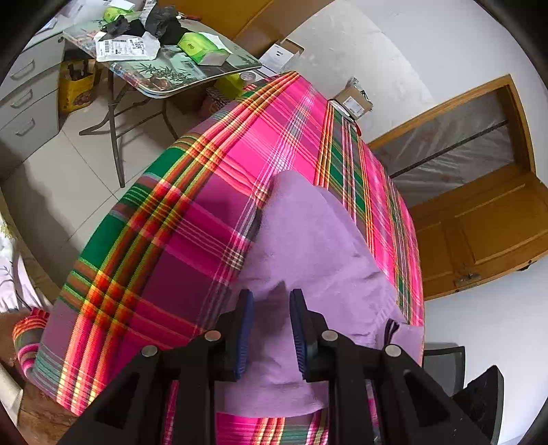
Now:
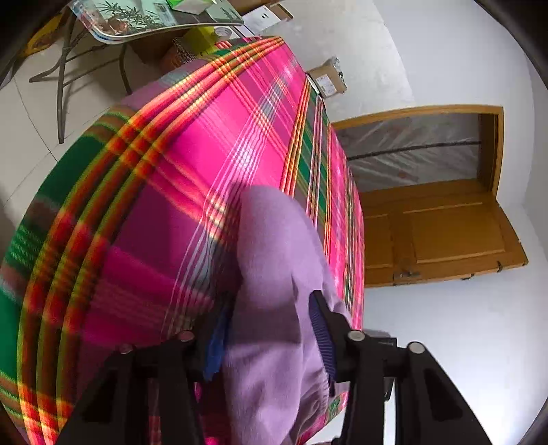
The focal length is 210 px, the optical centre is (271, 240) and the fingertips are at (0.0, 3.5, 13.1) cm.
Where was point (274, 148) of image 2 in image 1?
[304, 158]
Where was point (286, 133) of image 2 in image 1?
[314, 147]
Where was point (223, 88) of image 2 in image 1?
[255, 119]
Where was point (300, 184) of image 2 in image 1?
[334, 186]
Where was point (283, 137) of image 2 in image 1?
[311, 150]
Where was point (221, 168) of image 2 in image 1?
[261, 170]
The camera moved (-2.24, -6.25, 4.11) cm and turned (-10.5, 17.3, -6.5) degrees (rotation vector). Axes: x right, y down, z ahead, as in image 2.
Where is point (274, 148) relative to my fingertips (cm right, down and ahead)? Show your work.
Match in image 1: (304, 158)
Lens distortion: small
Corrected for the turn = (304, 158) rotated by (10.5, -17.3, 6.5) degrees = (252, 112)
Shift in y = 112 - 148 = -36 px
Pixels from centre = 112 - 240 = -128 px
Depth = (focal length * move down - pixels from centre * move ahead) / shift = (210 * (-6.25) - (-128) * 4.11) / (-36) = (-1312.5 - (-526.08)) / (-36) = -786.42 / (-36) = 21.8 cm
Right of the camera ≈ 0.3 cm
Down from the camera ≈ -10.2 cm
From the fingertips = (right, down, depth) - fingertips = (0.3, -10.2, 21.8) - (0.0, 3.5, 13.1) = (0.3, -13.7, 8.7) cm
If I closed now, would that point be between the fingertips? no
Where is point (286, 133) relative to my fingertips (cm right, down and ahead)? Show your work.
Match in image 1: (314, 147)
Lens distortion: small
Corrected for the turn = (314, 147) rotated by (10.5, -17.3, 6.5) degrees = (264, 102)
Shift in y = 102 - 133 = -31 px
Pixels from centre = 102 - 240 = -138 px
Depth = (focal length * move down - pixels from centre * move ahead) / shift = (210 * (-6.25) - (-138) * 4.11) / (-31) = (-1312.5 - (-567.18)) / (-31) = -745.32 / (-31) = 24.0 cm
Right of the camera ≈ 1.8 cm
Down from the camera ≈ -13.5 cm
From the fingertips = (right, down, depth) - fingertips = (1.8, -13.5, 24.0) - (0.0, 3.5, 13.1) = (1.8, -17.0, 10.9) cm
If I closed now, would that point be between the fingertips? no
